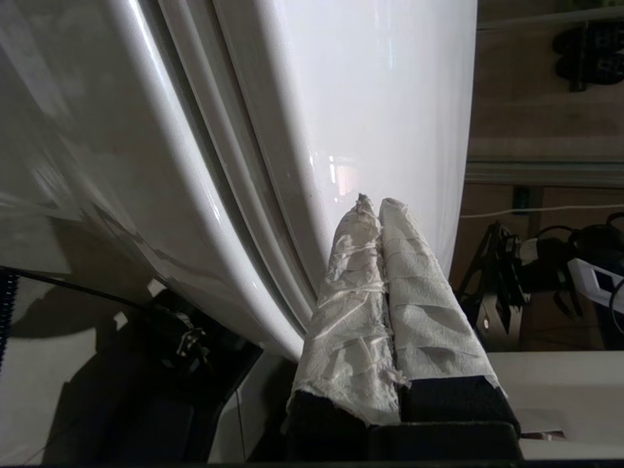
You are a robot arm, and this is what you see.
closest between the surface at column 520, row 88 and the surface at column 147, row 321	surface at column 147, row 321
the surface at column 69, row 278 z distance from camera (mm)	549
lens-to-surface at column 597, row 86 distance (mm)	1731
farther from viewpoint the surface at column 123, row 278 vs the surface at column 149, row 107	surface at column 123, row 278
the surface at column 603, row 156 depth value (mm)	1319
